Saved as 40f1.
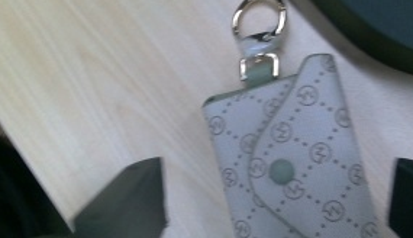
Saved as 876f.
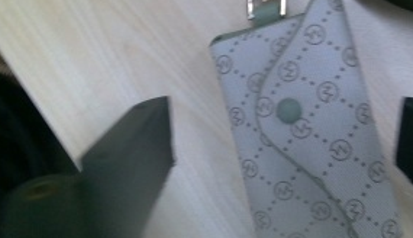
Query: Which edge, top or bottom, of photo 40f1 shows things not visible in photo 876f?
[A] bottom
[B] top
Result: [B]
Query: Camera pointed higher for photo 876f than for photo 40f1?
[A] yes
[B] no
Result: [B]
